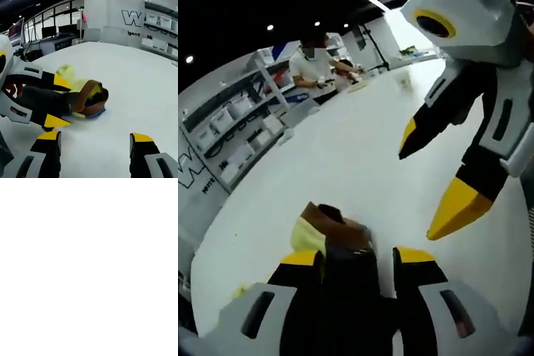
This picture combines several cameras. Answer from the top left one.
[request] Depth reading at the table at (157, 90) (cm)? A rough figure will do.
[reply] 27
[request] Looking at this photo, what's the depth of point (47, 128) (cm)? A rough figure will do.
[reply] 17
[request] Please report the distance between the lens and point (106, 12). Report lengths in cm. A rough figure will do.
[reply] 178
[request] When you look at this photo, can you tell me which of the two, point (163, 79) or point (26, 142), is positioned farther away from the camera that took it?
[reply] point (163, 79)
[request] depth check: point (89, 72) vs point (90, 86), which is farther
[reply] point (89, 72)
[request] Estimate the distance that separates the table at (157, 90) and point (89, 72). Report lengths in cm. A rough figure will do.
[reply] 28
